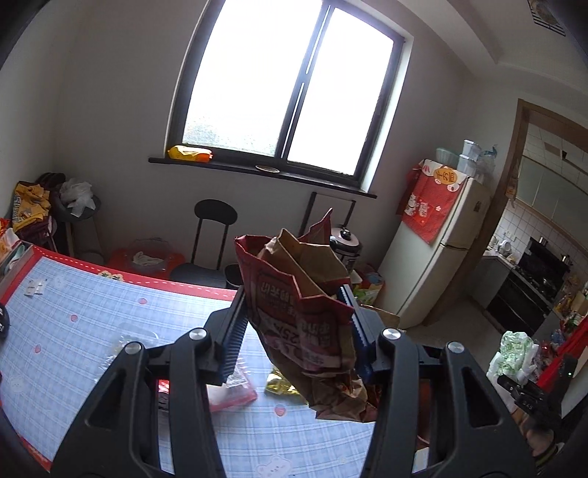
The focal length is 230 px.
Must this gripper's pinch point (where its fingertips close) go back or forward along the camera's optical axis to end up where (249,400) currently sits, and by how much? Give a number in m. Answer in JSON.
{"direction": "forward", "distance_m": 0.242}

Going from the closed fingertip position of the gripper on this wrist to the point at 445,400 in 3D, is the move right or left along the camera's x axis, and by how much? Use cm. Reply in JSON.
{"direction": "right", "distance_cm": 4.7}

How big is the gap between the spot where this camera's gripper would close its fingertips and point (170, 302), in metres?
0.554

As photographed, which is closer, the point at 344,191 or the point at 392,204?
the point at 344,191

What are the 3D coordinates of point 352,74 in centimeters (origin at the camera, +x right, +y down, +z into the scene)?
(40.8, -114.1, 126.4)

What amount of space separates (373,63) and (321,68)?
0.465 m

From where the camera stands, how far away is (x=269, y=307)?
0.097 metres

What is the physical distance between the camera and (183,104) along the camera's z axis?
102.2 cm

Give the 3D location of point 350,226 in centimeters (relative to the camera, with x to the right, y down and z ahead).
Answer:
(43.2, -7.5, 172.5)

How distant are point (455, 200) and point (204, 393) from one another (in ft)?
5.344

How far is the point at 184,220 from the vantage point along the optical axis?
1.271m

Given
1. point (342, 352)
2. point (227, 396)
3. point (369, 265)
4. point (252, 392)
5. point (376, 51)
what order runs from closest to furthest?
point (342, 352) → point (227, 396) → point (252, 392) → point (376, 51) → point (369, 265)

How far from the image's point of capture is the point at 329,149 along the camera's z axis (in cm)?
154.4

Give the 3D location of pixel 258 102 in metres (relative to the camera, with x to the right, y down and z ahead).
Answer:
(-0.223, -0.821, 1.206)

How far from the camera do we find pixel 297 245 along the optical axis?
0.114m

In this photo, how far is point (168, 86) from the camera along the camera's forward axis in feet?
2.840

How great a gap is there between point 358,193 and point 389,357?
1.627 m

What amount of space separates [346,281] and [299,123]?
1456mm

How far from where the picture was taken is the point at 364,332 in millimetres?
75

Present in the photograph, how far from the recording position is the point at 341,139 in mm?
1529

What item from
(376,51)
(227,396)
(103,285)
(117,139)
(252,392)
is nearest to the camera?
(227,396)

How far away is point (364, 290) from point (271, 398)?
139.8 centimetres

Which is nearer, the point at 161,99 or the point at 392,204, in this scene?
the point at 161,99

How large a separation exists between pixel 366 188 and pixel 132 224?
5.470 ft

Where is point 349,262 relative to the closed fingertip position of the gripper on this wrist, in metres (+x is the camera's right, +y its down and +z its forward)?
(0.334, 0.128, 1.217)

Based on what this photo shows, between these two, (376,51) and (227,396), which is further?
(376,51)

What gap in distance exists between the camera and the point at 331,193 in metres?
1.530
